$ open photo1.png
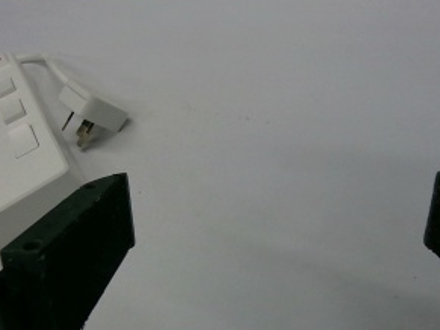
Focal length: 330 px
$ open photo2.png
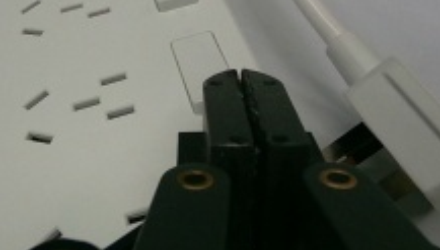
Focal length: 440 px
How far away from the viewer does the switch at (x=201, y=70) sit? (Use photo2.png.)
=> 12.7 centimetres
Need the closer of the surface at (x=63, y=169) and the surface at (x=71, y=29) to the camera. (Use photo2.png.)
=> the surface at (x=63, y=169)
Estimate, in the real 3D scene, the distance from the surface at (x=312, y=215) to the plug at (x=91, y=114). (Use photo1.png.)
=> 14.9 centimetres
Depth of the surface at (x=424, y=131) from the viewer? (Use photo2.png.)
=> 10.3 centimetres
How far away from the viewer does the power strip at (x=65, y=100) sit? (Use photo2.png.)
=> 12.4 centimetres
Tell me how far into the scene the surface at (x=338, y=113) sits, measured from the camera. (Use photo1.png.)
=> 19.6 centimetres
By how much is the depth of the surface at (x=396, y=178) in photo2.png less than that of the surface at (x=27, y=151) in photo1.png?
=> 8.7 centimetres
